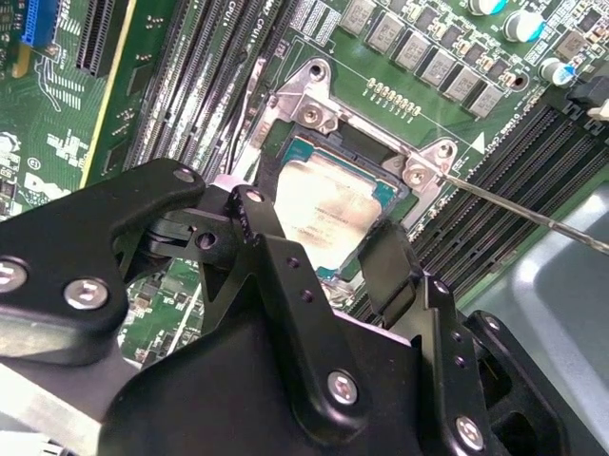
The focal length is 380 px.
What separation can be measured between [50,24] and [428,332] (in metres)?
0.152

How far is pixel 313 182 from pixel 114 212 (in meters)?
0.080

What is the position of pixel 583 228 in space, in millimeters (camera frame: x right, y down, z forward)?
(115, 1, 153)

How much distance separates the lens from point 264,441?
0.058 metres

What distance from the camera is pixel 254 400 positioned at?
2.46 inches

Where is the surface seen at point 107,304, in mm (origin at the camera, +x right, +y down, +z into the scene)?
(-32, 13, 61)

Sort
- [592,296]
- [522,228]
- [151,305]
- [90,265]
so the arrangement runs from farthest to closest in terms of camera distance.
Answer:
[151,305] → [522,228] → [592,296] → [90,265]

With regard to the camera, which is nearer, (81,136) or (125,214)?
(125,214)

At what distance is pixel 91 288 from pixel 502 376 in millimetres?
101

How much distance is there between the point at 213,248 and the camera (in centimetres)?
11.0

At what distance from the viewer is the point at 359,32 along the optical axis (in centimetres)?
12.0

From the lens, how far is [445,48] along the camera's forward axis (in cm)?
12.4

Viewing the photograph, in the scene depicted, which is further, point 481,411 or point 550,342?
point 550,342

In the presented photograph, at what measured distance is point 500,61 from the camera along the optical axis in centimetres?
12.6

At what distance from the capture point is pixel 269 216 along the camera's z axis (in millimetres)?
108

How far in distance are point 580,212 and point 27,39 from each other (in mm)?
214

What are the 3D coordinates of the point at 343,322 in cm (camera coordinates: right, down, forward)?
(0.9, 2.3, 8.9)

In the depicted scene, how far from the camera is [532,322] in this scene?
0.153 metres

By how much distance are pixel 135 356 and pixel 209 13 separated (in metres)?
0.187

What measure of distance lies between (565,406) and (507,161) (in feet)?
0.286

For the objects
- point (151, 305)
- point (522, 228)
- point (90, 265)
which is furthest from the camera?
point (151, 305)

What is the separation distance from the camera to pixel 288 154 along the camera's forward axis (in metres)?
0.140

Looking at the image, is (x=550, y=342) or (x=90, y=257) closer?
(x=90, y=257)
